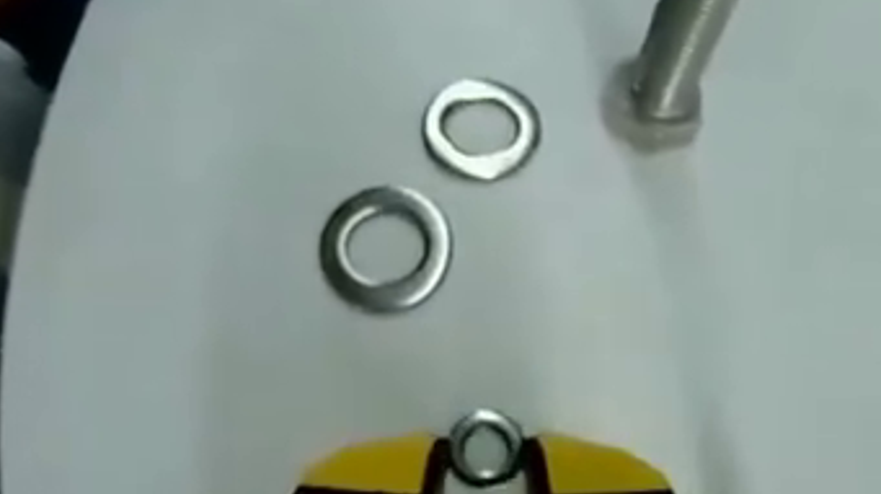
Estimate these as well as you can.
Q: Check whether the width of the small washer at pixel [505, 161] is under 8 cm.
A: yes
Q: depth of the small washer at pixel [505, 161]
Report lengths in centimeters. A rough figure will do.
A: Approximately 16 cm.
